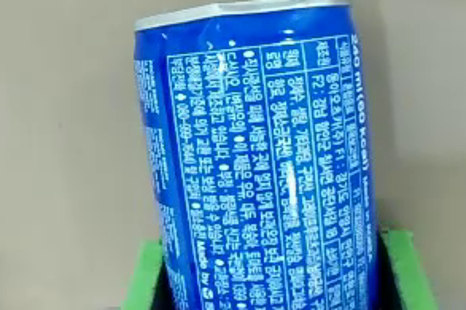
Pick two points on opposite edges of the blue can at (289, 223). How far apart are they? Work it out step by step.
Actual span: about 4.5 cm
Edge pixels: (163, 235), (375, 216)
Span in pixels = sqrt((375 - 163)^2 + (235 - 216)^2) = 213 px
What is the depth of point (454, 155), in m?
0.140
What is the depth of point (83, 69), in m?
0.185
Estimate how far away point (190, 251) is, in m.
0.113
